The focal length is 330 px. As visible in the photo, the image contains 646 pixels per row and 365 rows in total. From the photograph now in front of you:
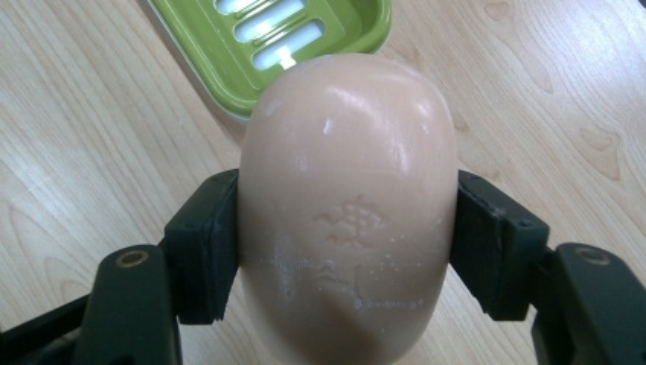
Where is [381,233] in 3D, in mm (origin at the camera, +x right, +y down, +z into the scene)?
(14, 12, 77)

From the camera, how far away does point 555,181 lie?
0.19 metres

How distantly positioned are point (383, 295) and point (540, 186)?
160 millimetres

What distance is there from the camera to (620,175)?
0.20 metres

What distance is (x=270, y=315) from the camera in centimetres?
8.6

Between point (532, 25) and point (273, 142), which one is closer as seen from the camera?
point (273, 142)

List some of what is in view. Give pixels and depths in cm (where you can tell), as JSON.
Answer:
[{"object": "green soap dish", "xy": [229, 69]}, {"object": "soap bar", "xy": [349, 206], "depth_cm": 7.5}]

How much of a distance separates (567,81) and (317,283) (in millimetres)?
205

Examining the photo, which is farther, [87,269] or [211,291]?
[87,269]

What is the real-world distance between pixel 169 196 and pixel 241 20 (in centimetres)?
10.1

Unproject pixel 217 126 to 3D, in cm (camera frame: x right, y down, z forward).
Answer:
(-5.6, -3.0, 17.7)

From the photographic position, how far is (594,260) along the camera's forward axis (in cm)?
6.4

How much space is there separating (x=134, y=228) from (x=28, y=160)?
0.212ft

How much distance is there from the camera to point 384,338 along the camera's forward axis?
0.08 metres

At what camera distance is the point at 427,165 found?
7.7 centimetres

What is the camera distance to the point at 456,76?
19.0 cm

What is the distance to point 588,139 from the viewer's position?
0.639ft

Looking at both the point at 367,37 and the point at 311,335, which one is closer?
the point at 311,335
